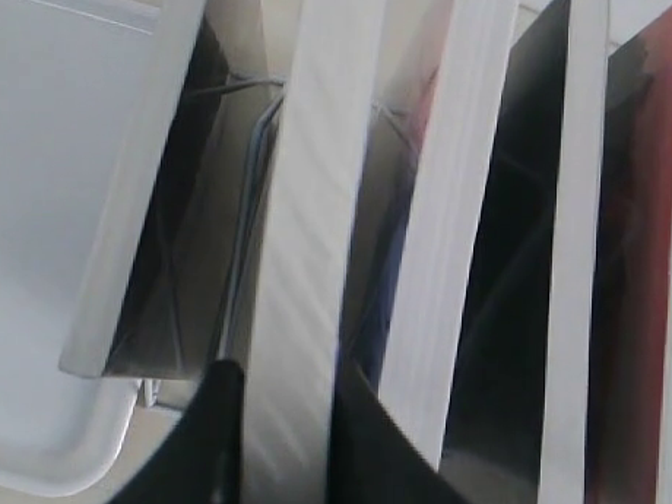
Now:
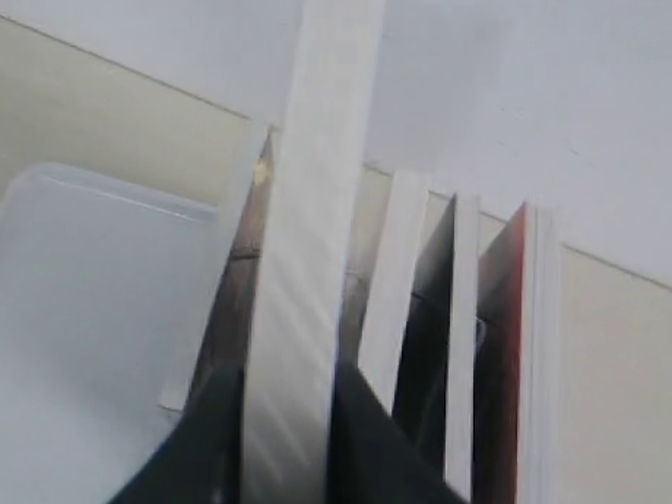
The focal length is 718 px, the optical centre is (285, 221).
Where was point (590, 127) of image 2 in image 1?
out of view
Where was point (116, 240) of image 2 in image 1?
[42, 61]
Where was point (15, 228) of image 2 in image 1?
out of view
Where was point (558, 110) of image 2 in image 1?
out of view
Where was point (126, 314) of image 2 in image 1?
[62, 163]
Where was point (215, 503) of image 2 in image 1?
on the gripper
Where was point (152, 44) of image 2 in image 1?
out of view
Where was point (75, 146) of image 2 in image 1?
out of view
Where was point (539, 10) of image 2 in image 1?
out of view
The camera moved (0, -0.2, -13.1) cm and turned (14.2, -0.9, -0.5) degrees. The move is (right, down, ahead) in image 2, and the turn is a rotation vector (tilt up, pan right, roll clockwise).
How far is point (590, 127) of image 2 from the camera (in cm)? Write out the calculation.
Same point in image 1: out of view, so can't triangulate
Depth ≈ 44.1 cm
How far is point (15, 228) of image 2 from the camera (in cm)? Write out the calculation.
Same point in image 1: out of view, so can't triangulate
Depth ≈ 55.0 cm
